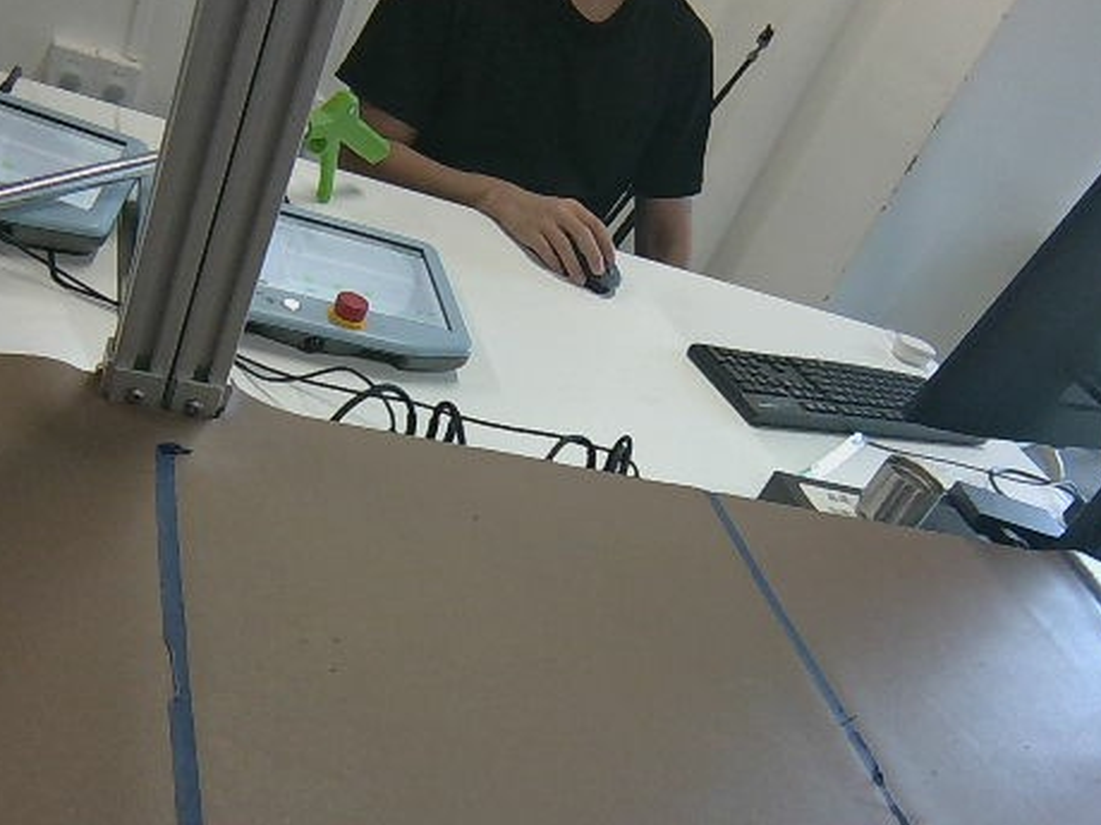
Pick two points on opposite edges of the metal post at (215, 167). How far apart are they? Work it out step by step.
Actual size: about 5.8 cm
Opposite edges: (162, 152), (282, 187)
Apparent size = sqrt((282 - 162)^2 + (187 - 152)^2) = 125 px
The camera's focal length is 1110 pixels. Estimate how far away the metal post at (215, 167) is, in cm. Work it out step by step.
Distance from the camera = focal length * actual size / apparent size = 1110 * 5.8 / 125 = 51.5 cm
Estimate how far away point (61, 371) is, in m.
0.621
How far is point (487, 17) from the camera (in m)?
1.406
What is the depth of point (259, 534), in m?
0.588
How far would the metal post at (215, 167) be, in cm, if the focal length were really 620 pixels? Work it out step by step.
Distance from the camera = focal length * actual size / apparent size = 620 * 5.8 / 125 = 28.8 cm
